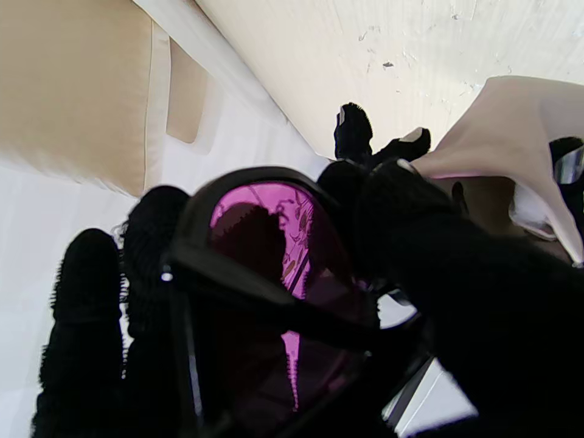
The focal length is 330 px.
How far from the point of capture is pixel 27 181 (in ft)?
0.978

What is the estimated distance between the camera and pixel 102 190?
1.206 ft

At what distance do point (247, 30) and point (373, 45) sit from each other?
0.634 ft

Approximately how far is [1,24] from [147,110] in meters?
0.160

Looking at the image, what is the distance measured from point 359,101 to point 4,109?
1.544 feet

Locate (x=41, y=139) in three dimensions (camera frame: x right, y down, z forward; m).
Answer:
(-0.244, -0.078, 0.301)

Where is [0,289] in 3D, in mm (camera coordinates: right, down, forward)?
(-280, 69, 293)

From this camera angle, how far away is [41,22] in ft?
0.915

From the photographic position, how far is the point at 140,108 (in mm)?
390

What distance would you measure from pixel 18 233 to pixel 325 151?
2.646 feet

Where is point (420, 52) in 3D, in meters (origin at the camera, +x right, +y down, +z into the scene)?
(0.138, -0.179, 0.370)

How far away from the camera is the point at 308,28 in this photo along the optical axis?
0.409 meters

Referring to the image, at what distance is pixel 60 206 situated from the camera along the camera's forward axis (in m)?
0.331

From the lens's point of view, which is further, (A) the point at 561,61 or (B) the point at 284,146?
(B) the point at 284,146

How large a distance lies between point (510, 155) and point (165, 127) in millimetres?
396

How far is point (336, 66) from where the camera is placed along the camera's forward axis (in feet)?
1.551

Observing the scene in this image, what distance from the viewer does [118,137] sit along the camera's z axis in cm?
37.2

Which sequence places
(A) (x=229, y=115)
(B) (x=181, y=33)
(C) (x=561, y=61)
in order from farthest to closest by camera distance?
(A) (x=229, y=115) > (B) (x=181, y=33) > (C) (x=561, y=61)

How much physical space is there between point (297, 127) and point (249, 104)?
0.794 ft

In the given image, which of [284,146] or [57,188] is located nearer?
[57,188]

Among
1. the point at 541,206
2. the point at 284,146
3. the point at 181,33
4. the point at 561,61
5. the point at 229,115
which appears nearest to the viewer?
the point at 541,206

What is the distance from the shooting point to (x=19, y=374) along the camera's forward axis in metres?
0.324

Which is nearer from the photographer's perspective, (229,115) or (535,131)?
(535,131)
